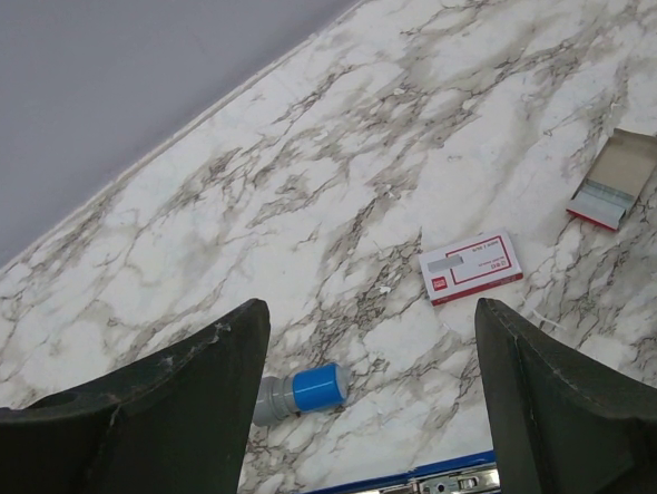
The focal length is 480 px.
- end effector tip to the small white box near <470, 265> distance: 8 inches
- the blue cap near <319, 385> fingertip range: 8 inches
